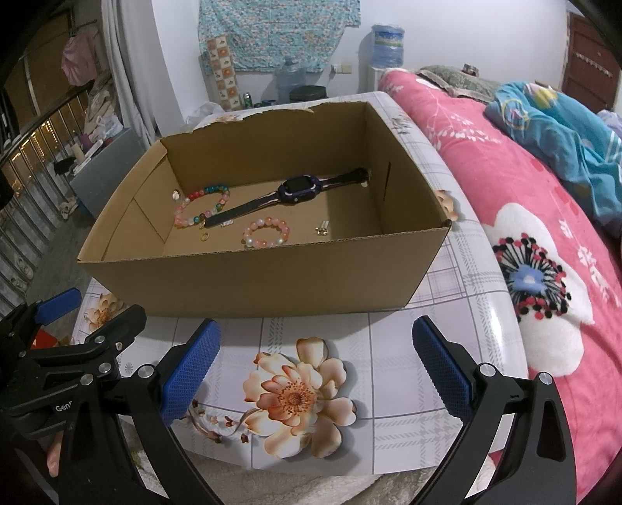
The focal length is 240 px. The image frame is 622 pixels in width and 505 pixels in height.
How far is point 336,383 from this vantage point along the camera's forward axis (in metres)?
0.178

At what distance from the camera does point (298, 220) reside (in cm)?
28.5

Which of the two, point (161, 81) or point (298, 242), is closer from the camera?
point (298, 242)

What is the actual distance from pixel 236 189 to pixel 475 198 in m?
0.348

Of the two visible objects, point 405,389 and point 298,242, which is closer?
point 405,389

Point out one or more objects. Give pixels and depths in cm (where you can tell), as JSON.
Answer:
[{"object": "gold ring", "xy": [204, 236]}, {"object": "pink quilt", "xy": [525, 233]}, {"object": "table", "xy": [389, 389], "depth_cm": 17.0}, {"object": "dark smartwatch", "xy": [297, 189], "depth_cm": 29.8}, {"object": "multicoloured bead bracelet", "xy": [202, 206]}, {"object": "small pink bead bracelet", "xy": [266, 232]}]

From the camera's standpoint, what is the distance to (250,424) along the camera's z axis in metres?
0.159

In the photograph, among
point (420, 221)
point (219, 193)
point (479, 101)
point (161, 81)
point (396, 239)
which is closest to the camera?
point (396, 239)

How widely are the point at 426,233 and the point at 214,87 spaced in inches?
89.26

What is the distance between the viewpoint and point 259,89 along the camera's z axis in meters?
1.682

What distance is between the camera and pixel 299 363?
0.191m

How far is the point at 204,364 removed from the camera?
0.267 ft

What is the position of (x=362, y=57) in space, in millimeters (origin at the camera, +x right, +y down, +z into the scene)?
(367, -1653, 1461)

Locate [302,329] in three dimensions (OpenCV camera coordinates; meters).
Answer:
(-0.015, 0.067, 0.210)

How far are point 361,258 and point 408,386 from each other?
123mm

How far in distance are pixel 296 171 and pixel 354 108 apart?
12.2 cm

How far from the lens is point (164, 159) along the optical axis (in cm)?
27.2

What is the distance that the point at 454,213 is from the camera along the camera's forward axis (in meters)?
0.253
